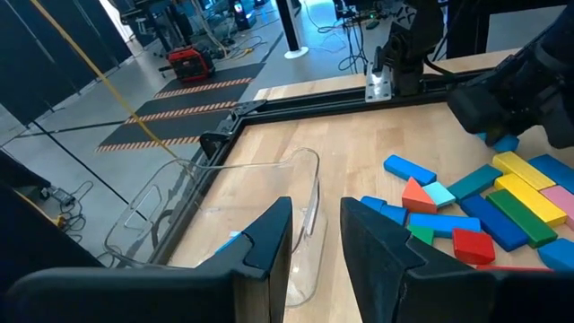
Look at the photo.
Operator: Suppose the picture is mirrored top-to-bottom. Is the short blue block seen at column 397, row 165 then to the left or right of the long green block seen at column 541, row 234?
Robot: left
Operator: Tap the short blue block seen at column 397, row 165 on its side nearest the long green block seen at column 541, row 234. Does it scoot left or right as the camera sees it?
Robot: left
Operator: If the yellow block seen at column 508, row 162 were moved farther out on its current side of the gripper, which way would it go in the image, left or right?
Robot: right
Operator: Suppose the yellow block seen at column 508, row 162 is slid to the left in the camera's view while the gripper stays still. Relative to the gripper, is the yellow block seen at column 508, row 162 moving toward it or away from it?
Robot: toward it
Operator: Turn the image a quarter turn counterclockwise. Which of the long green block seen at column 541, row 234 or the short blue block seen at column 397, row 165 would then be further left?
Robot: the short blue block
